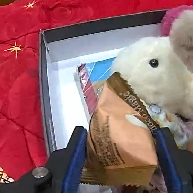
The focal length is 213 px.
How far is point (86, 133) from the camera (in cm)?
11.1
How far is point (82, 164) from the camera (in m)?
0.097
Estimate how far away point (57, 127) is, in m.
0.146
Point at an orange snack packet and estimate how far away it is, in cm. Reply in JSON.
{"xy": [122, 141], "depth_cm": 9.4}
